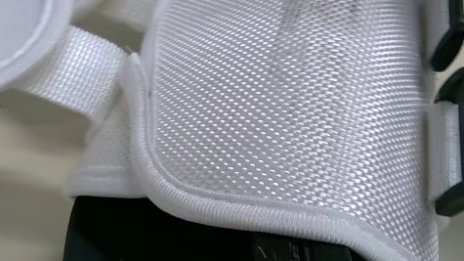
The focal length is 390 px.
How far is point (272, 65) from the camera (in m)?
0.09
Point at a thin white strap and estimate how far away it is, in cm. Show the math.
Position in the image: (77, 78)
Edge pixels: (61, 104), (91, 34)
Span in the image = sqrt((91 - 61)^2 + (104 - 34)^2) = 76 px
Real span ≈ 2.2 cm
Distance = focal length * real span / span in the image = 390 * 2.2 / 76 = 11.3 cm
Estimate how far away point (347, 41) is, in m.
0.09
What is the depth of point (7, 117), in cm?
16.1
